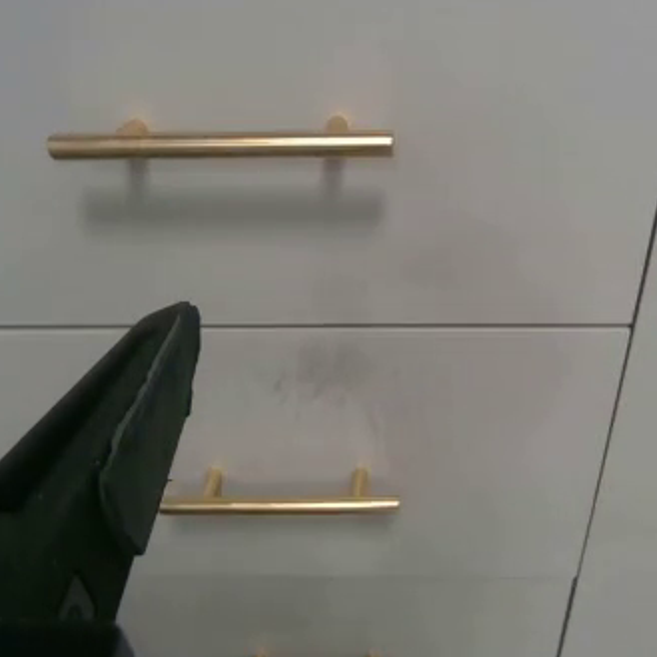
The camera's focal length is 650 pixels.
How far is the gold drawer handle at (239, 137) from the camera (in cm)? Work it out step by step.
Actual size ≈ 15.1 cm
Edge pixels: (48, 139), (392, 136)
Apparent size = √((392 - 48)² + (139 - 136)²) = 344 px
Depth = focal length · actual size / apparent size = 650 · 15.1 / 344 = 28.5 cm
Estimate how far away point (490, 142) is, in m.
0.30
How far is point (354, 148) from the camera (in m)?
0.29
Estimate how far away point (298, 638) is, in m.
0.57
